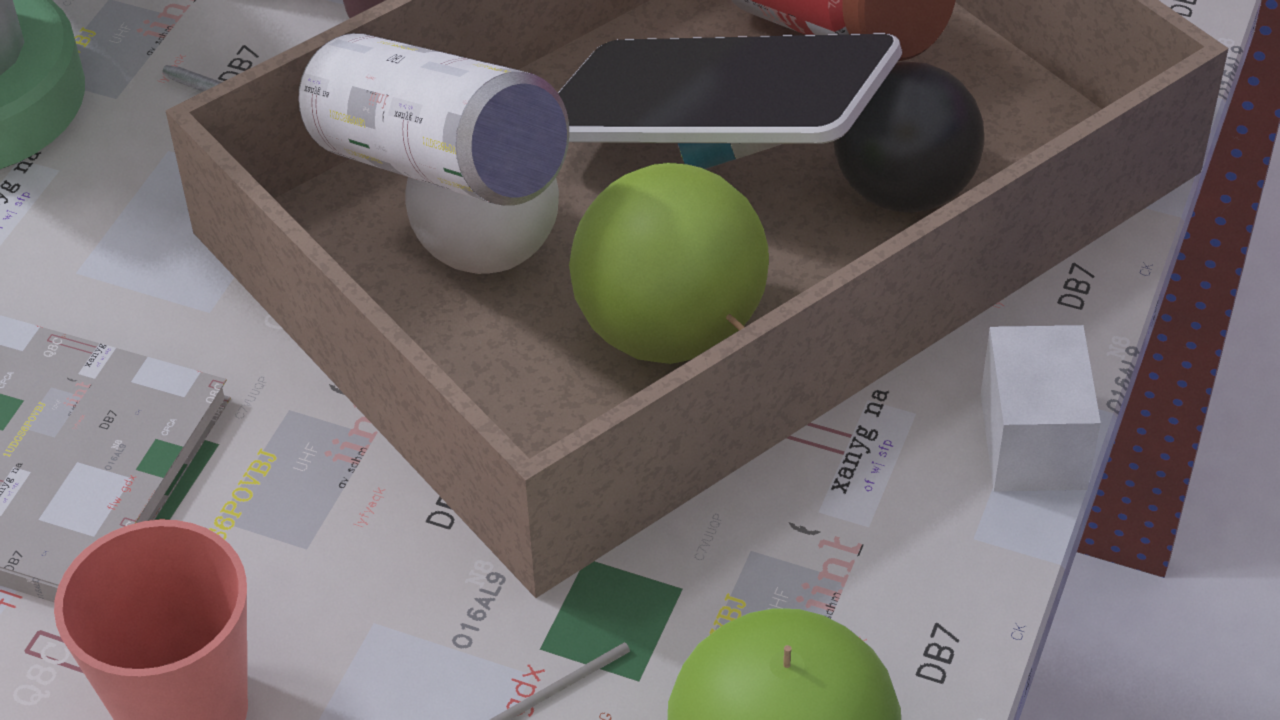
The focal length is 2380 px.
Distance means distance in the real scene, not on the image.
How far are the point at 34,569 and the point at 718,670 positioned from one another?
28.8cm

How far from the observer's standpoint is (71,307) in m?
1.045

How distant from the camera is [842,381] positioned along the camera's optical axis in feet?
3.251

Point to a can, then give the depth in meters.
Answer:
(436, 117), 0.928 meters

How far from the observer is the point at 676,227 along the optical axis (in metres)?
0.955

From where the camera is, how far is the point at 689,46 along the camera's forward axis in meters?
1.084

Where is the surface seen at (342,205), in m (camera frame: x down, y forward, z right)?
(-0.070, 1.080, -0.135)

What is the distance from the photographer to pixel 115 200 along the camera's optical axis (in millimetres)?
1089

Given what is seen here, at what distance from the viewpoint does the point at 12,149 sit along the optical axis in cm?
109.5

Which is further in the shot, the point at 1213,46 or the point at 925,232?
the point at 1213,46

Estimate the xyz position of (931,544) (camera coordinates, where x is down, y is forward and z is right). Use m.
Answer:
(0.074, 0.952, 0.117)

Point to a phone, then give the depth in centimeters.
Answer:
(727,88), 104.1 centimeters

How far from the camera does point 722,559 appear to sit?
94.8 cm

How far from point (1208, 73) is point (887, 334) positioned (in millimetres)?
189

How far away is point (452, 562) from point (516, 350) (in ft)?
0.369

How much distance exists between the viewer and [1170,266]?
1061 mm

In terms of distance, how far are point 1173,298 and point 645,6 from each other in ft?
2.374

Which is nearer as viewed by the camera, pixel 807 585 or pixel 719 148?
pixel 807 585

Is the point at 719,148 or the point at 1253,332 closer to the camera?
the point at 719,148
